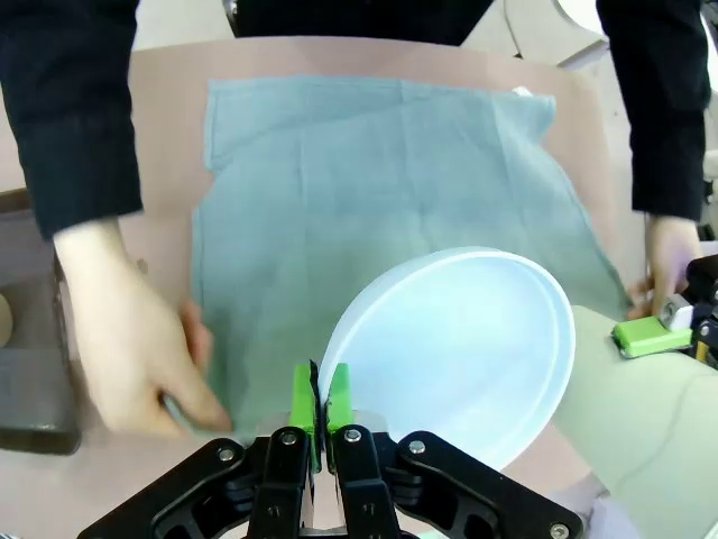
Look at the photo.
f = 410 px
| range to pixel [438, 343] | 17.8 cm |
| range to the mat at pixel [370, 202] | 40.5 cm |
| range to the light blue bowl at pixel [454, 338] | 17.9 cm |
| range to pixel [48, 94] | 16.5 cm |
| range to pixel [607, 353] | 16.5 cm |
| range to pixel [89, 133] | 18.4 cm |
